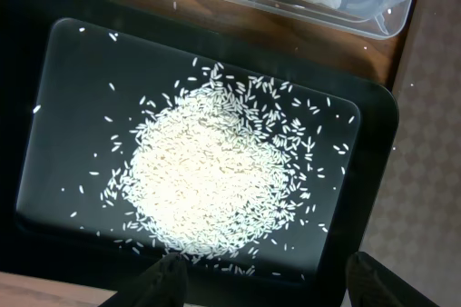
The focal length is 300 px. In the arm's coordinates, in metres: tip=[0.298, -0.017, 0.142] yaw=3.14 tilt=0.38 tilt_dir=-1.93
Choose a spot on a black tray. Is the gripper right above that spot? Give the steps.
Black tray: at (17, 248)
Going straight down, the gripper lands at: (238, 187)
Error right in the image ~ -0.161 m
Error up in the image ~ -0.040 m
Image right, in the arm's axes = (cos(yaw), sin(yaw)) = (cos(3.14), sin(3.14)) = (-1.000, 0.002)
Image up, in the arm's axes = (-sin(yaw), cos(yaw)) = (-0.002, -1.000)
Move = error right * image right + error up * image up = -0.161 * (-1.000, 0.002) + (-0.040) * (-0.002, -1.000) = (0.161, 0.040) m
Goal = tip + move = (0.298, -0.017) + (0.161, 0.040) = (0.459, 0.023) m
Length of the move = sqrt(0.161**2 + 0.040**2) = 0.166 m
Lined up (within 0.02 m)? 0.166 >= 0.02, so no
